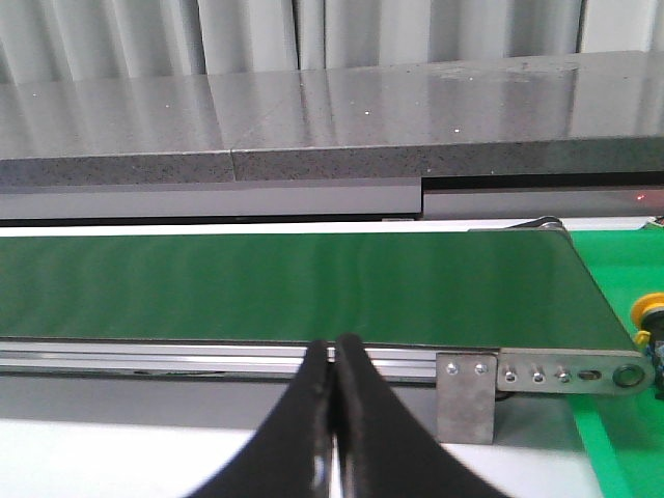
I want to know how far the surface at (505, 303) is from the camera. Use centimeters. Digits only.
32.6
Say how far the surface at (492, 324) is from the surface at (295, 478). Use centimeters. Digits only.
26.4
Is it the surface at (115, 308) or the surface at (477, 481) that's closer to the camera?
surface at (477, 481)
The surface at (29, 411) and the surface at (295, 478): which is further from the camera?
surface at (29, 411)
